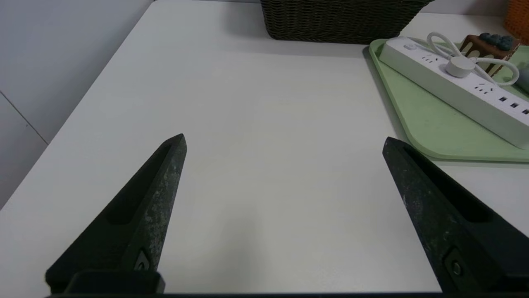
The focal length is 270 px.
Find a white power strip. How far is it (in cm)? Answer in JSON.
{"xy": [494, 108], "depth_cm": 31.9}
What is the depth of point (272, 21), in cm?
43.8
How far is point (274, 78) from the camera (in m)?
0.39
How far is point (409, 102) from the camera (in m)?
0.36
